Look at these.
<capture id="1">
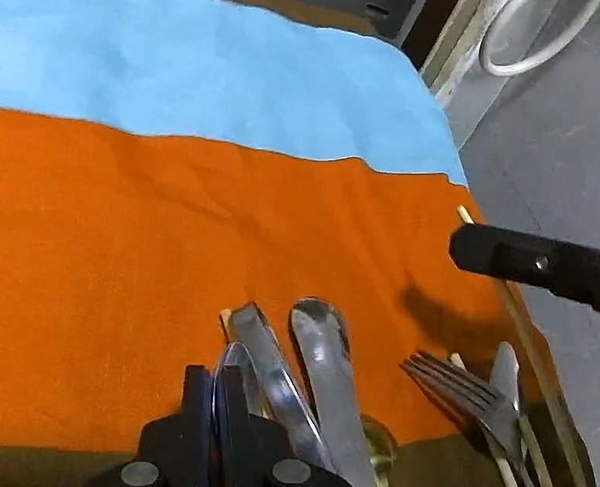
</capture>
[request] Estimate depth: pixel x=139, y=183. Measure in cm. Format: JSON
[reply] {"answer_cm": 19.3}
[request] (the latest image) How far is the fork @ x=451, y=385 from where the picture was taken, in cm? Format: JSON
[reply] {"answer_cm": 19.1}
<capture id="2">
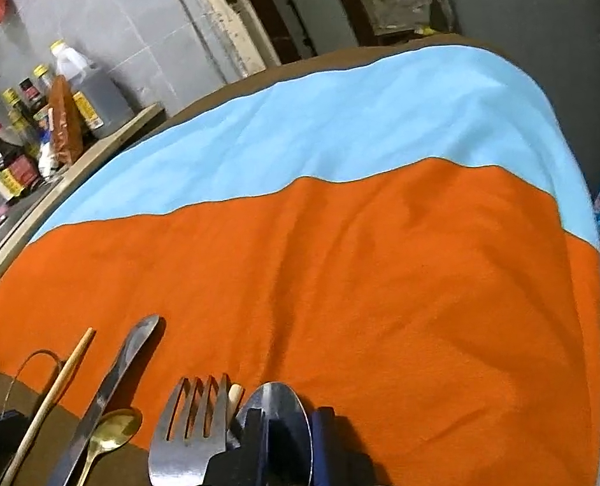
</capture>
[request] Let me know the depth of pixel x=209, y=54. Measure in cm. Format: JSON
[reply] {"answer_cm": 65.9}
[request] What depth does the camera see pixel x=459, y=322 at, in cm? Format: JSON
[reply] {"answer_cm": 12.3}
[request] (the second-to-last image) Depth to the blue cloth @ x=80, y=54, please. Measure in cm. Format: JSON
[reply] {"answer_cm": 22.7}
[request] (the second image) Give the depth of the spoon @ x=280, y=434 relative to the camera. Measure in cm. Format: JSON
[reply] {"answer_cm": 10.7}
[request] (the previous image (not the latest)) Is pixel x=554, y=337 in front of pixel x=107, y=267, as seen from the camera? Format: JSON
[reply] {"answer": false}
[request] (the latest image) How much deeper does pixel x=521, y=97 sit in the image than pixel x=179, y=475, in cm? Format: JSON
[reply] {"answer_cm": 11.4}
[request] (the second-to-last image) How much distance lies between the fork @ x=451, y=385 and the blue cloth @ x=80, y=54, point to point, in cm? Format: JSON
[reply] {"answer_cm": 25.1}
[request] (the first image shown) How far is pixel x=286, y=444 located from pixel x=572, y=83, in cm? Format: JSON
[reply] {"answer_cm": 82.1}
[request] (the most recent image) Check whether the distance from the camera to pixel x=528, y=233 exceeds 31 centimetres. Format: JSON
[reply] {"answer": false}
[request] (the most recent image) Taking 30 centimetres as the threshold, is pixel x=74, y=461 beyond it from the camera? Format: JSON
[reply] {"answer": false}
